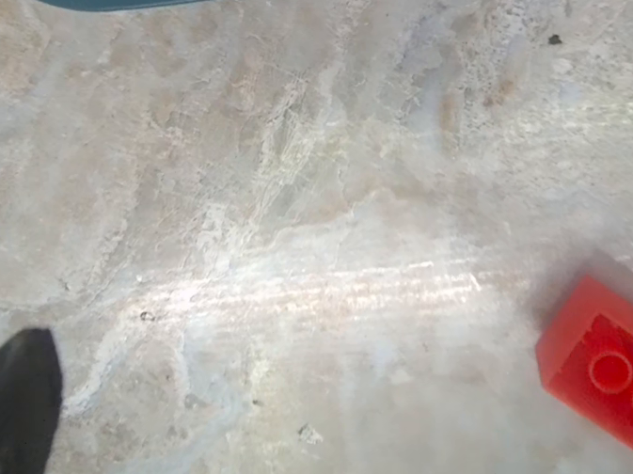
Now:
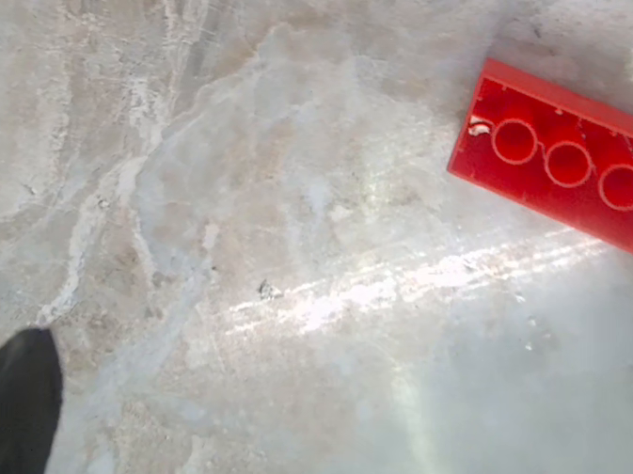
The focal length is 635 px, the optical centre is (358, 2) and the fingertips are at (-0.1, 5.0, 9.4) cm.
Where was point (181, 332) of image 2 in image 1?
[203, 456]
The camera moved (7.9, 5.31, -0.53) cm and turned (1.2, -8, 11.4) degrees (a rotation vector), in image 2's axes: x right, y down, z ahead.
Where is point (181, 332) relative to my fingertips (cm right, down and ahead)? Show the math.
In image 1: (203, 456)
Lens distortion: small
Without the rotation = (203, 456) rotated by (-1.2, 8, -11.4) degrees = (385, 483)
Disparity in x = 385 - 181 = 204 px
Pixels from centre = 385 - 358 = 27 px
Depth = (focal length × move right - pixels from centre × move ahead) / disparity = (635 × 7.9 - 27 × (-0.53)) / 204 = (5016.5 - (-14.31)) / 204 = 5030.81 / 204 = 24.7 cm
Right of the camera ≈ -6.9 cm
Down from the camera ≈ 12.0 cm
From the fingertips = (right, down, depth) - fingertips = (-6.9, 12.0, 24.7) - (-0.1, 5.0, 9.4) = (-6.8, 7.0, 15.3) cm
Between the fingers? no
